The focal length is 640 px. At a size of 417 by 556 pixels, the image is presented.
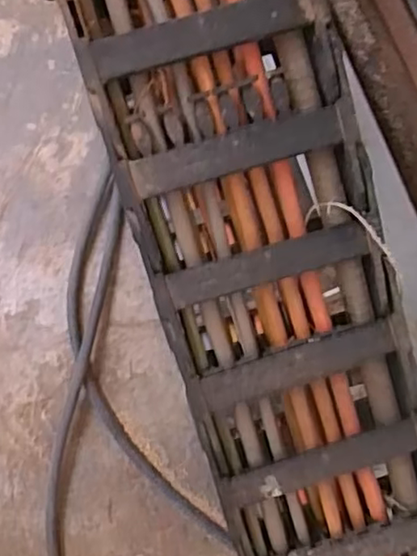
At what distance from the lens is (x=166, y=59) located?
1.202 feet

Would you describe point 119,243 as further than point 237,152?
Yes

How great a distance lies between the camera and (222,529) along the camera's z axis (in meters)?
0.829

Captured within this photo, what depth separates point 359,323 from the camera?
400mm

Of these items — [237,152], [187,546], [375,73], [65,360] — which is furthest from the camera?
[375,73]

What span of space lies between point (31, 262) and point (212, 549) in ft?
1.629

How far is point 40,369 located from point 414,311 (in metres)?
0.521

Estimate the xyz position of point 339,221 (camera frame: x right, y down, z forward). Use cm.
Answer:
(8.0, -3.4, 39.1)

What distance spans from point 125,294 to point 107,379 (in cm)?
13.2

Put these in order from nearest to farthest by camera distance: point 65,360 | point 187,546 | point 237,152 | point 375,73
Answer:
point 237,152
point 187,546
point 65,360
point 375,73

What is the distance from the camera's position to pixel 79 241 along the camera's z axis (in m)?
0.987

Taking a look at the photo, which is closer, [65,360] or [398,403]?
[398,403]

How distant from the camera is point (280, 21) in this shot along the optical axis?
0.366 meters

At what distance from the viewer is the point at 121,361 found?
0.921m

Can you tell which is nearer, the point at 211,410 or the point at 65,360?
the point at 211,410

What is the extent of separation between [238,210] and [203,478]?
55.4cm

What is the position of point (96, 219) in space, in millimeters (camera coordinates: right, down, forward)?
(-170, -88, 993)

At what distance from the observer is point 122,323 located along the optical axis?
3.096 ft

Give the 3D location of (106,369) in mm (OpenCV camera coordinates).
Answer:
(-145, 132, 914)

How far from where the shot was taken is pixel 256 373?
0.389m

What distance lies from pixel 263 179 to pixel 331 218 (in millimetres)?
48

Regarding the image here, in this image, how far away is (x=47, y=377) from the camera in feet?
3.010

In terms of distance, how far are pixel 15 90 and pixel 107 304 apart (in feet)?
1.347
